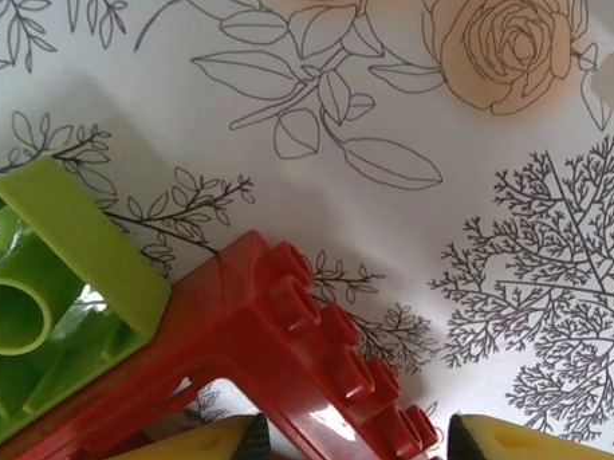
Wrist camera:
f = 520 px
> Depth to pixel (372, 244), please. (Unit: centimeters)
Close to 10.5cm.
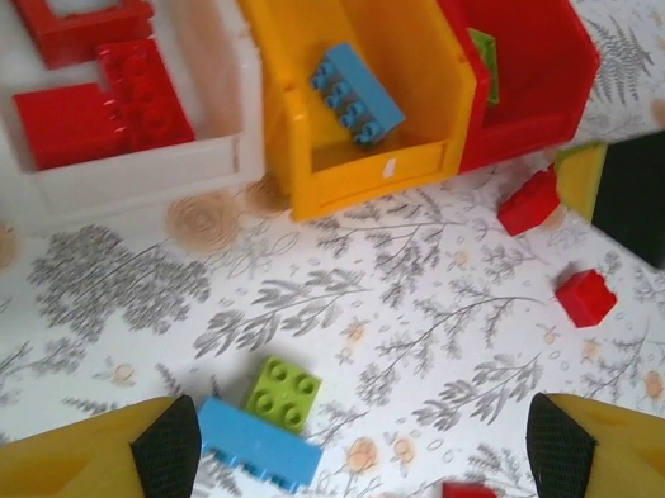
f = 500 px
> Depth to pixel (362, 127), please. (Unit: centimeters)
Close to 31.5cm.
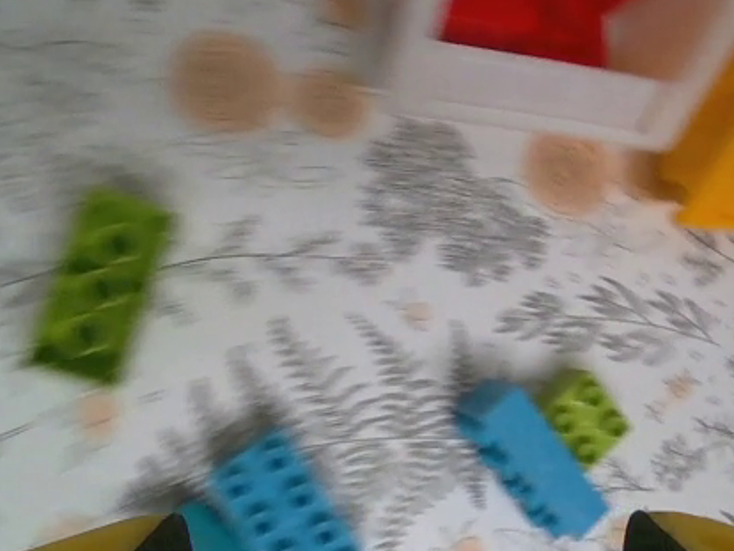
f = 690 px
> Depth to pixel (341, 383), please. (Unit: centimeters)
Close to 27.1cm.
